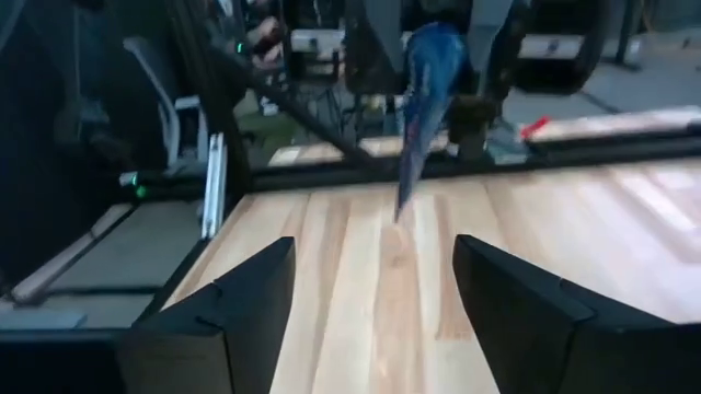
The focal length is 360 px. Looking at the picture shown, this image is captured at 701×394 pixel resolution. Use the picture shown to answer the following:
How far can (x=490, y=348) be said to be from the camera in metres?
0.087

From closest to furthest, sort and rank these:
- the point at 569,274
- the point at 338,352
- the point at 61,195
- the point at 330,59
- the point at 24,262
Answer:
the point at 330,59, the point at 338,352, the point at 569,274, the point at 24,262, the point at 61,195

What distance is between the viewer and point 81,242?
7.299 ft

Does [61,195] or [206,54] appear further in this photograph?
[61,195]

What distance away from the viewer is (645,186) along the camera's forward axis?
0.438 m

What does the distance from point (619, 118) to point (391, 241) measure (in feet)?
1.608

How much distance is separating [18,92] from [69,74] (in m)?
1.986

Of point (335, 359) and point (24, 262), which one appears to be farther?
point (24, 262)

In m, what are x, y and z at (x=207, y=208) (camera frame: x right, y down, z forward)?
(-0.202, 0.020, 0.511)

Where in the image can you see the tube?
[422,93]

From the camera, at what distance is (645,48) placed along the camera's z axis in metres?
3.774

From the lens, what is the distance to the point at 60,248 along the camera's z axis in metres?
2.148

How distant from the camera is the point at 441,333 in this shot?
0.989ft

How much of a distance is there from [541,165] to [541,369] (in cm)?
50.3

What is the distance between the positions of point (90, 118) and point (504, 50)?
62.4 centimetres

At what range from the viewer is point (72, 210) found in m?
2.235

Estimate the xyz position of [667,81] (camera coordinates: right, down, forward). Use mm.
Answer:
(2721, -961, 3016)

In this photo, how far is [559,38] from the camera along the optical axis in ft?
0.676
